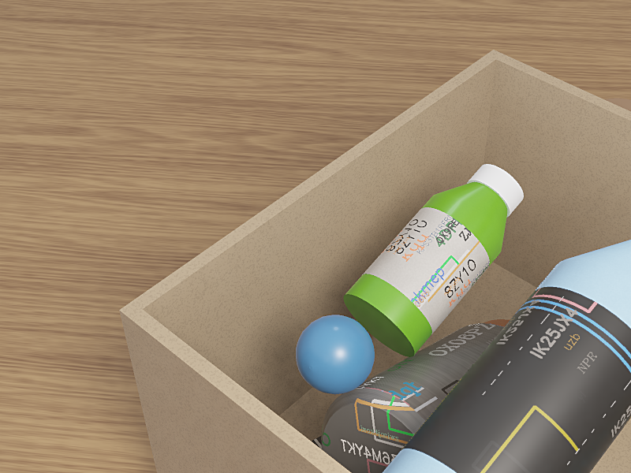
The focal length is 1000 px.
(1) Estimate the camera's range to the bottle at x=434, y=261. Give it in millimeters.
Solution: About 526 mm from the camera.
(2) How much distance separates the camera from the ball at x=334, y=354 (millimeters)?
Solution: 487 mm or so.
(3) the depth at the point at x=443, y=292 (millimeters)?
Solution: It's 526 mm away.
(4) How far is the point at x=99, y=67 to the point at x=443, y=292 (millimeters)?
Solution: 519 mm or so.
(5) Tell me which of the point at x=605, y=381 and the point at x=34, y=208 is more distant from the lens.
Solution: The point at x=34, y=208, I'd say.
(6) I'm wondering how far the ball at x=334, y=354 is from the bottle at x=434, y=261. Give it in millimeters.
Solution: My estimate is 79 mm.
